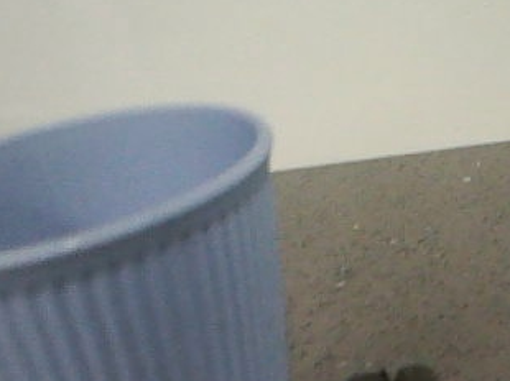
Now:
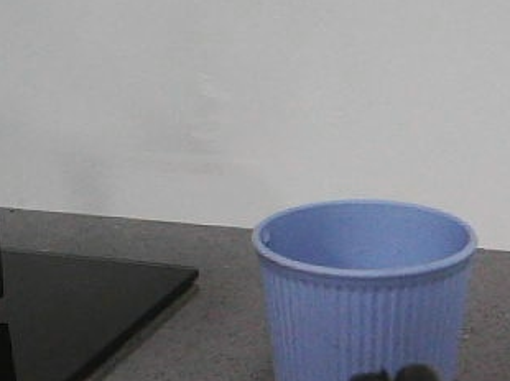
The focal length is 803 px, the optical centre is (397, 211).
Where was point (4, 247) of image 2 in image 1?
out of view
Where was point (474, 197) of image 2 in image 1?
[328, 98]
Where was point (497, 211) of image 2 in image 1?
[360, 108]
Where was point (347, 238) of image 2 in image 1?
[65, 196]
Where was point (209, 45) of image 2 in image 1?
out of view
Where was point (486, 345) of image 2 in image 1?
[368, 291]
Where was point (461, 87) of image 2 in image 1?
out of view
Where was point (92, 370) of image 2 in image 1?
out of view
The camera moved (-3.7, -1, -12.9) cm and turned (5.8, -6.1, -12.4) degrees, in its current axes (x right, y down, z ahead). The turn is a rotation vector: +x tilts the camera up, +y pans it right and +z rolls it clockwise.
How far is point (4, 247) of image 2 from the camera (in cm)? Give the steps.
Same point in image 1: out of view, so can't triangulate
Estimated depth: about 56.7 cm
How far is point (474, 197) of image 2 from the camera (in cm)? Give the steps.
Same point in image 1: (328, 98)
Lens distortion: small
Corrected for the turn = (328, 98) rotated by (-5.8, 6.1, 12.4) degrees = (430, 177)
Disparity in x = 430 - 474 = -44 px
Pixels from centre = 430 - 397 = 33 px
Depth = (focal length * move right - pixels from centre * move ahead) / disparity = (803 * (-3.7) - 33 * (-12.9)) / (-44) = (-2971.1 - (-425.7)) / (-44) = -2545.4 / (-44) = 57.9 cm
